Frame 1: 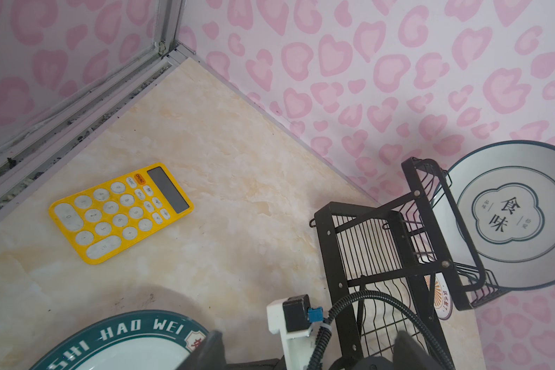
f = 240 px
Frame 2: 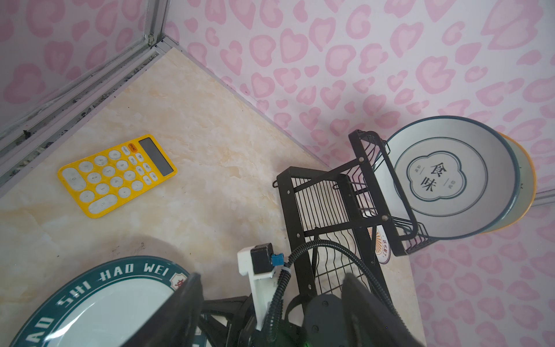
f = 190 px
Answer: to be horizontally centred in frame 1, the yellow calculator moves right.
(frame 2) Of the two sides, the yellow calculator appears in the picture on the left.
